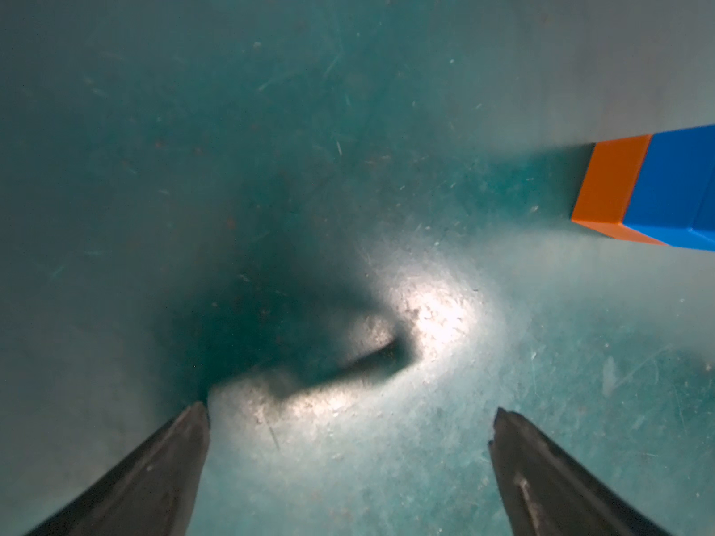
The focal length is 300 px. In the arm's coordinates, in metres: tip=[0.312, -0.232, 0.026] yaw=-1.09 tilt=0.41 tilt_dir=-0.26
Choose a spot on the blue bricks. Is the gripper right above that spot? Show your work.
Blue bricks: at (692, 186)
Spot straight below the gripper: (339, 401)
Error right in the picture ≈ 0.104 m
Error up in the picture ≈ 0.070 m
Picture right, in the arm's axes = (cos(yaw), sin(yaw)) = (cos(-1.09), sin(-1.09)) = (0.462, -0.887)
Picture up, in the arm's axes = (-sin(yaw), cos(yaw)) = (0.887, 0.462)
Move = error right × picture right + error up × picture up = 0.104 × (0.462, -0.887) + 0.070 × (0.887, 0.462) = (0.110, -0.060) m
Target = tip + move = (0.312, -0.232) + (0.110, -0.060) = (0.422, -0.292) m
Length of the move = √(0.110² + (-0.060)²) = 0.125 m
Lined up (within 0.02 m)? 0.125 ≥ 0.02, so no
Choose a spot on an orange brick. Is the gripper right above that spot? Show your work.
Orange brick: at (607, 186)
Spot straight below the gripper: (339, 401)
Error right in the picture ≈ 0.103 m
Error up in the picture ≈ 0.072 m
Picture right, in the arm's axes = (cos(yaw), sin(yaw)) = (cos(-1.09), sin(-1.09)) = (0.462, -0.887)
Picture up, in the arm's axes = (-sin(yaw), cos(yaw)) = (0.887, 0.462)
Move = error right × picture right + error up × picture up = 0.103 × (0.462, -0.887) + 0.072 × (0.887, 0.462) = (0.111, -0.058) m
Target = tip + move = (0.312, -0.232) + (0.111, -0.058) = (0.423, -0.290) m
Length of the move = √(0.111² + (-0.058)²) = 0.125 m
Lined up (within 0.02 m)? 0.125 ≥ 0.02, so no
